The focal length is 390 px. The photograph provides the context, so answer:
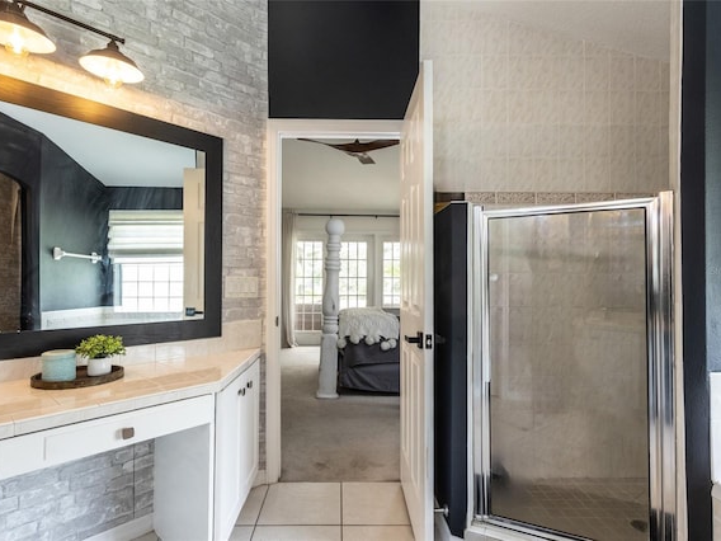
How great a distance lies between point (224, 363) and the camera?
1.87 meters

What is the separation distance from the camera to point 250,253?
2.31 m

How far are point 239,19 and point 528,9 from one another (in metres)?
1.62

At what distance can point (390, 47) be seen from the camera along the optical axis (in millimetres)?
2375

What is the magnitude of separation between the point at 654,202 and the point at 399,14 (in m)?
1.74

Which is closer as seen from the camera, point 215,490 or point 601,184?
point 215,490

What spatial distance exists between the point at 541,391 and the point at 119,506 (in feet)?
7.00

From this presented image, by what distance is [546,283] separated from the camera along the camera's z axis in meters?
2.14

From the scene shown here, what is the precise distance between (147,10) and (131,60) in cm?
42

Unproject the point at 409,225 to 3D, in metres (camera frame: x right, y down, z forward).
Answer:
(0.25, -0.23, 2.05)

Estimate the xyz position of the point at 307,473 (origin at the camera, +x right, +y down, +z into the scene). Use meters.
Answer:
(-0.34, 1.29, 2.49)

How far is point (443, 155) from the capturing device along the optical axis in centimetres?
236

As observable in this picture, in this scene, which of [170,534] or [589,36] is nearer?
[170,534]

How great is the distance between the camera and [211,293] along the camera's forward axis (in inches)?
83.0

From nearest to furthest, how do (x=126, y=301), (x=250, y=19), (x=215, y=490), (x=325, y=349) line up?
(x=215, y=490), (x=126, y=301), (x=250, y=19), (x=325, y=349)

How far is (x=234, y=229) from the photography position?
2225 mm

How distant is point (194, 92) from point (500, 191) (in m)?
1.81

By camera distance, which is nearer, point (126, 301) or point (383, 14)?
point (126, 301)

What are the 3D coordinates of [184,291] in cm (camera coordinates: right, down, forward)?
(-92, 11, 203)

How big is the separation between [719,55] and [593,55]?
4.53 feet

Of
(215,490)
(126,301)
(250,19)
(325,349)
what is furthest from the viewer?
(325,349)

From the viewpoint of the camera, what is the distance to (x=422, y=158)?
169cm

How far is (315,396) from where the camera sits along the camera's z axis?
13.3 ft
